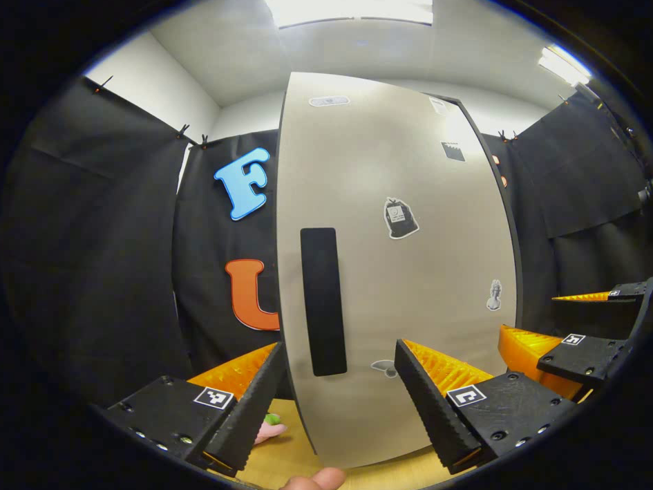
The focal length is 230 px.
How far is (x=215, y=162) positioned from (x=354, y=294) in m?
0.929

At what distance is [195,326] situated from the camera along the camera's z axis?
0.685 meters

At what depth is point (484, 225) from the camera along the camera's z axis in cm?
25.9

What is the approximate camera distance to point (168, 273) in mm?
671

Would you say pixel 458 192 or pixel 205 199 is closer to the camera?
pixel 458 192

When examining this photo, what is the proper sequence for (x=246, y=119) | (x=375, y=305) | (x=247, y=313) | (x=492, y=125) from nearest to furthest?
(x=375, y=305), (x=247, y=313), (x=492, y=125), (x=246, y=119)

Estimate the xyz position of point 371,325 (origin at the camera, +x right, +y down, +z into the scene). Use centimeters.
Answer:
(4.9, 10.2, 22.7)

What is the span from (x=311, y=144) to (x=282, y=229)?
0.434 ft

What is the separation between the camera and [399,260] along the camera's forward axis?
9.52 inches

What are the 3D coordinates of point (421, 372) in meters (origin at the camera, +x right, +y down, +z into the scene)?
(0.049, 0.078, 0.092)

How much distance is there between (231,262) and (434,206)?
26.68 inches

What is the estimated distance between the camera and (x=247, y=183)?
0.810 m

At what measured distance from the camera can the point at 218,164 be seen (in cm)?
83.0

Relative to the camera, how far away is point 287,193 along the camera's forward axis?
245 mm

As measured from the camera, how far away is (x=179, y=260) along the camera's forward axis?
2.356 feet

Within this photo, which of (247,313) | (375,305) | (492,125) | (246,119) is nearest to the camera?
(375,305)

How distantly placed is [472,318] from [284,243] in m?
0.264

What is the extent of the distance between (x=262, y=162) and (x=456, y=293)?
85.7cm

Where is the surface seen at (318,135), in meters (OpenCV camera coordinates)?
(-0.013, -0.167, 0.263)

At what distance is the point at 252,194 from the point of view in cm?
79.9

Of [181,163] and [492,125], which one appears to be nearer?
[181,163]

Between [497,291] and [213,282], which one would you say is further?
[213,282]

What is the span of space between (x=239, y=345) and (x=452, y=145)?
2.875 feet
